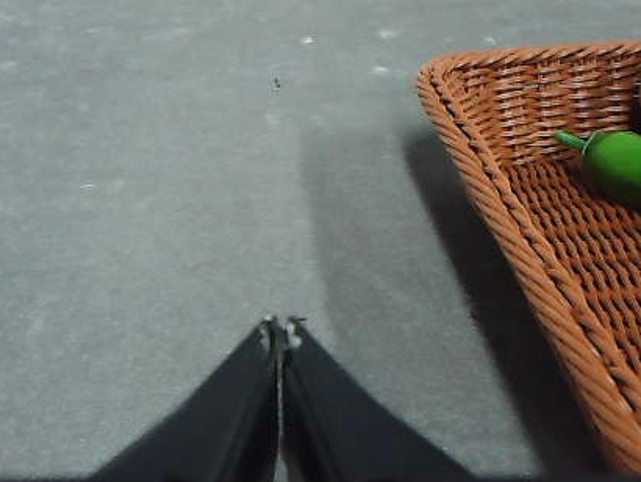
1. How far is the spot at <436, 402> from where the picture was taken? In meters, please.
0.268
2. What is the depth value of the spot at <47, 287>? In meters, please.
0.321
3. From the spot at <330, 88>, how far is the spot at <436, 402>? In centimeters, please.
27.6
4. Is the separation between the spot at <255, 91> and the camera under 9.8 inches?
No
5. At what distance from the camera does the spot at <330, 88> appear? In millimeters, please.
487
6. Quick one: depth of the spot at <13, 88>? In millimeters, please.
496
